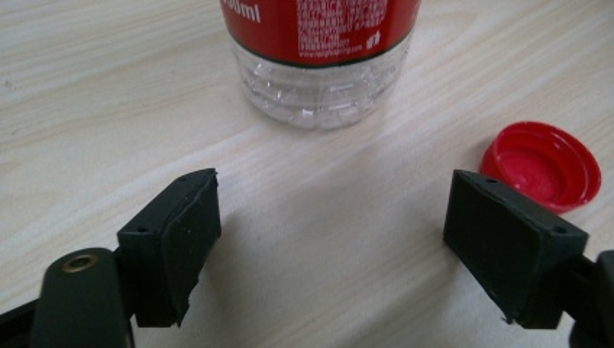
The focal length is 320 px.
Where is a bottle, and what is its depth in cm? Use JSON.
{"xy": [320, 48], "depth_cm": 8.3}
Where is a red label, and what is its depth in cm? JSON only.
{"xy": [307, 32], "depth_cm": 7.9}
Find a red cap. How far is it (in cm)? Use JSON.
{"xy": [537, 158], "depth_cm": 11.2}
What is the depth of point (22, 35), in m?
0.15
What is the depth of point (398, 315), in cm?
9.1
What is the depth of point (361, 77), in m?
0.10
